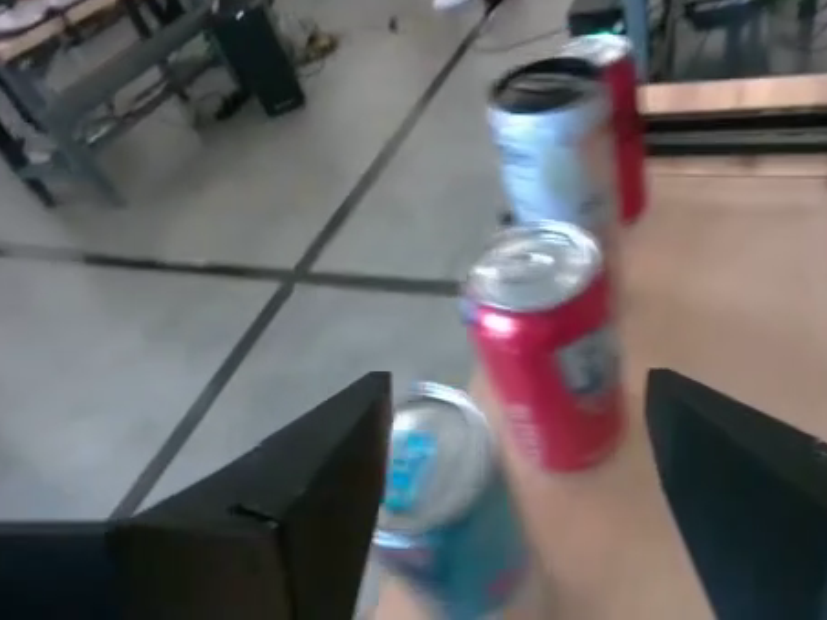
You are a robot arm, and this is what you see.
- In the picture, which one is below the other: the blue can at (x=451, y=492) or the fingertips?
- In the picture, the blue can at (x=451, y=492) is below the fingertips.
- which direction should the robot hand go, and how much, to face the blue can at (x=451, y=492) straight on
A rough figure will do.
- To line the gripper up with the blue can at (x=451, y=492), it should move 1 in to the left and 2 in down.
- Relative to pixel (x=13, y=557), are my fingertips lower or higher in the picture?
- The fingertips are higher in the picture.
